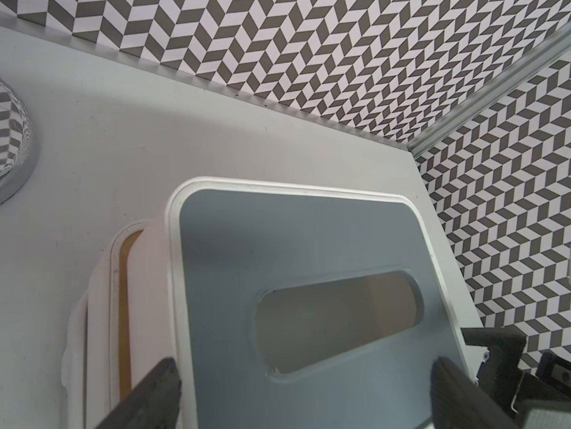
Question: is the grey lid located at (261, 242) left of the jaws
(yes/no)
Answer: Yes.

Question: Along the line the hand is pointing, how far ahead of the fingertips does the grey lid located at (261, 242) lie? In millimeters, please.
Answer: 65 mm.

